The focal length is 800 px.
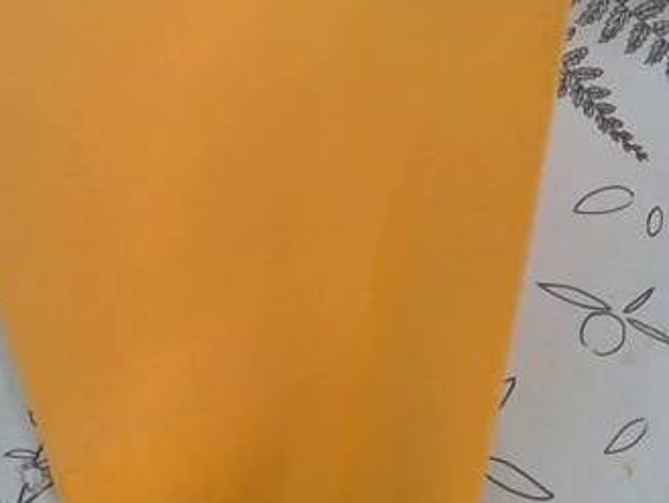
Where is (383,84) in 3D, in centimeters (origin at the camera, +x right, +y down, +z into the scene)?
(0.7, -2.4, 11.8)

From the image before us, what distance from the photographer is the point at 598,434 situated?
111 millimetres

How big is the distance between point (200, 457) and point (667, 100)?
9.2 cm

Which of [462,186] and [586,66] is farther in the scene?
[586,66]

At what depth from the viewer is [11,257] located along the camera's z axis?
112 millimetres

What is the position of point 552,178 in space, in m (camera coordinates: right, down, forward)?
(0.034, -0.011, 0.124)

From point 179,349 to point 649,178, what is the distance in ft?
0.251

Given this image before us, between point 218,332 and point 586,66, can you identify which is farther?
point 586,66

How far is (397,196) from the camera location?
11.2cm

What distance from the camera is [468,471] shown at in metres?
0.090

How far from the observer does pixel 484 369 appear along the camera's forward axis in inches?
3.86

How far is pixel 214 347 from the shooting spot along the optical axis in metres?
0.106

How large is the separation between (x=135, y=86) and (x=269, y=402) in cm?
5.0

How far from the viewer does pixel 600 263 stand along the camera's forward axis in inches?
4.72

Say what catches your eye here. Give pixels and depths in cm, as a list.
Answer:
- orange paper (242, 165): 11.3 cm

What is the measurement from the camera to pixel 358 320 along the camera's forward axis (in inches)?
4.18

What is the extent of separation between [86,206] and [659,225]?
8.5 cm

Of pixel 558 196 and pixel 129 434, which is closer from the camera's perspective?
pixel 129 434
